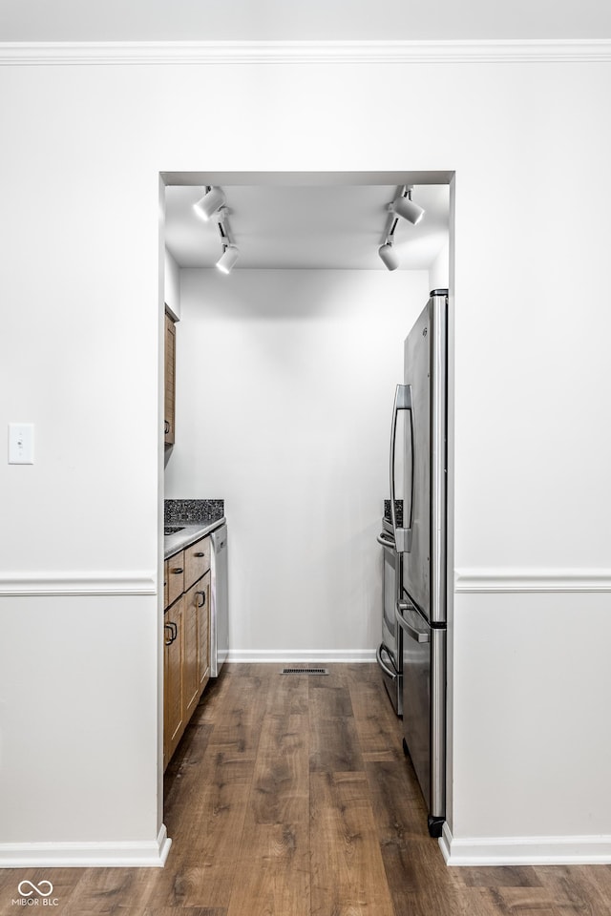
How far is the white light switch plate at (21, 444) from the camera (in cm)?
218.0
